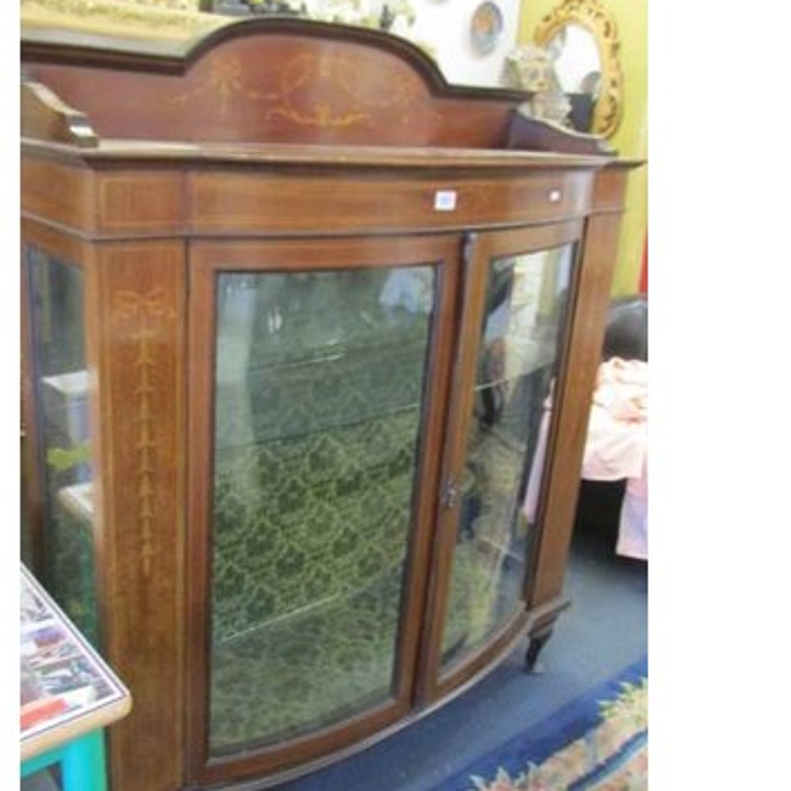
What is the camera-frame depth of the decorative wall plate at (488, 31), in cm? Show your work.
Edge pixels: (489, 0), (484, 56)
Real span across the line of sight ~ 22.9 cm
Span in pixels = sqrt((489 - 484)**2 + (56 - 0)**2) = 56 px
Focal length ~ 770 px
Depth = focal length * real span / span in pixels = 770 * 22.9 / 56 = 314.9 cm
